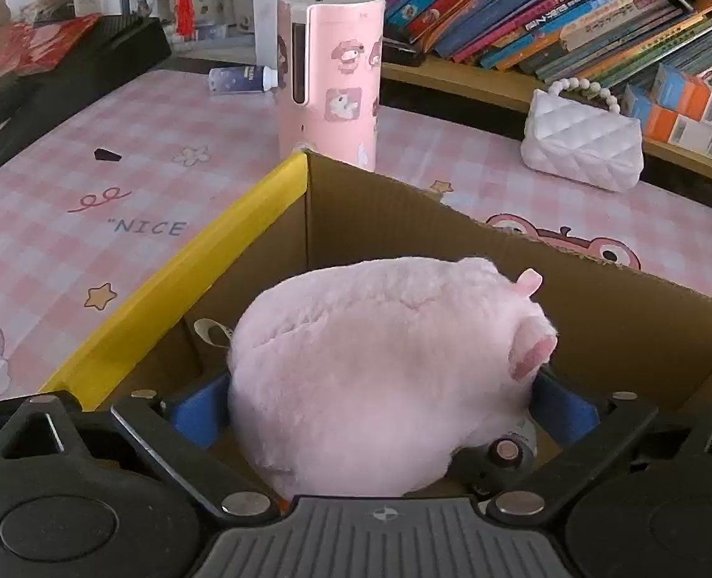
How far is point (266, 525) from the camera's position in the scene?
0.06m

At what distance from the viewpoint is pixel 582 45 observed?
17.33 inches

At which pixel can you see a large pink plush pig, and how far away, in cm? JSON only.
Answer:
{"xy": [387, 368], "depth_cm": 10.5}

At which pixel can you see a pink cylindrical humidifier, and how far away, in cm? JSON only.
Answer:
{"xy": [331, 81], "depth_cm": 30.9}

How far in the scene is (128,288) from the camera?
0.998 feet

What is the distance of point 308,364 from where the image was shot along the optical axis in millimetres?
106

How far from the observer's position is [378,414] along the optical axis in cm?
10.3

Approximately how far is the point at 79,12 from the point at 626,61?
0.94m

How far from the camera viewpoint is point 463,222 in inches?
7.74

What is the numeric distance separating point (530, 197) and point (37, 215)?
457 mm

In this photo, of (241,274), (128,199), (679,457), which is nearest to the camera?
(679,457)

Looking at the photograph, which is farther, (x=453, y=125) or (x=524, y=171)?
(x=453, y=125)

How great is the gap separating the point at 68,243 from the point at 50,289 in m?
0.05

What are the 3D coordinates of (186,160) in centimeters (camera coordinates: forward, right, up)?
(41.5, -16.4, 12.1)

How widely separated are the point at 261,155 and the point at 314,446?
367mm

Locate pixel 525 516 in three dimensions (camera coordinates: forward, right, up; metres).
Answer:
(0.055, 0.023, -0.031)

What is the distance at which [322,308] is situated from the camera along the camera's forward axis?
114 mm

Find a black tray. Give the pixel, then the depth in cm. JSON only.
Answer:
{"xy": [56, 75], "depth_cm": 49.0}

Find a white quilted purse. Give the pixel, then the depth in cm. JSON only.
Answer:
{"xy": [583, 143], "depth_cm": 38.2}

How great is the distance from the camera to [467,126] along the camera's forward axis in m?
0.48

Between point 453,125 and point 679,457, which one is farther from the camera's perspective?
point 453,125
